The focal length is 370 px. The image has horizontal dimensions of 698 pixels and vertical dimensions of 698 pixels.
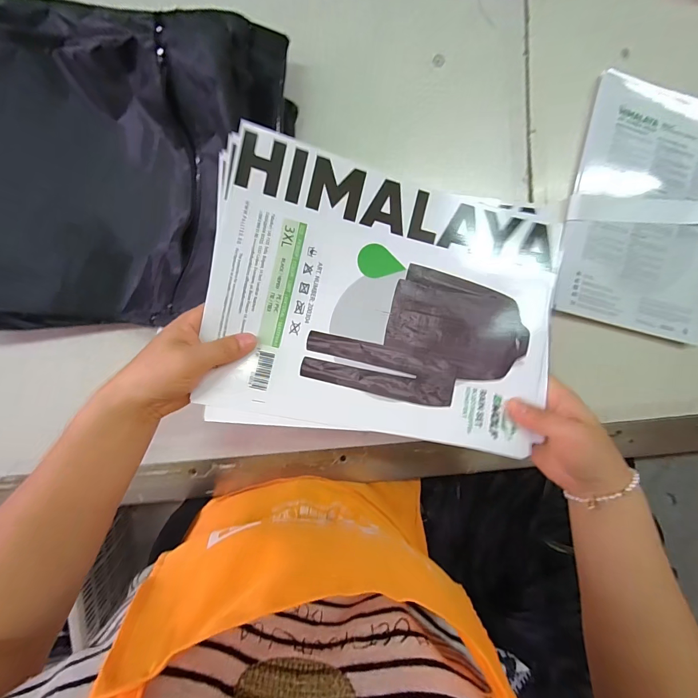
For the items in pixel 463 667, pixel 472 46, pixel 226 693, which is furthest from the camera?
pixel 472 46

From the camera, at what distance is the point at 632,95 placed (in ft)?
1.442

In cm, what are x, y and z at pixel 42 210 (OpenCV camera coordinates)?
(-32.9, -14.9, 39.2)

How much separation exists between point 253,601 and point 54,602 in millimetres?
194

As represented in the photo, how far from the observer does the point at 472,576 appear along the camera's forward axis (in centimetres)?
91.8

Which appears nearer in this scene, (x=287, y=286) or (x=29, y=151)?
(x=287, y=286)

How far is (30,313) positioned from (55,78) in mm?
244

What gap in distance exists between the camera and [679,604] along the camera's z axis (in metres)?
0.272

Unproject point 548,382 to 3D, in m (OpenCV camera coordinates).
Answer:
(0.173, 0.029, 0.317)

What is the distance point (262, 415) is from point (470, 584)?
35.29 inches

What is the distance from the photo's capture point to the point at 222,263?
0.946 ft

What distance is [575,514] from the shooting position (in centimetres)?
31.9

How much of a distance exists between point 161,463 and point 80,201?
308 millimetres

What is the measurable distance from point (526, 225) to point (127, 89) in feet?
1.363

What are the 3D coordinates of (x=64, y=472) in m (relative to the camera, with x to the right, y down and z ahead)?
(-0.204, 0.089, 0.263)

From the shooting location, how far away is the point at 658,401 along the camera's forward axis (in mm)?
495

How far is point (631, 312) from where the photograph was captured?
1.530ft

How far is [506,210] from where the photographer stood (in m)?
0.324

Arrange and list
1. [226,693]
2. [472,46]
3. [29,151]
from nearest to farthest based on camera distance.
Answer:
1. [226,693]
2. [29,151]
3. [472,46]

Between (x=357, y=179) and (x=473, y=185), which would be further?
(x=473, y=185)

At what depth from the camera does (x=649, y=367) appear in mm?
492

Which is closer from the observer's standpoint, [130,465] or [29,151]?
[130,465]

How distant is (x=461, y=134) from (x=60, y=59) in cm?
43.7
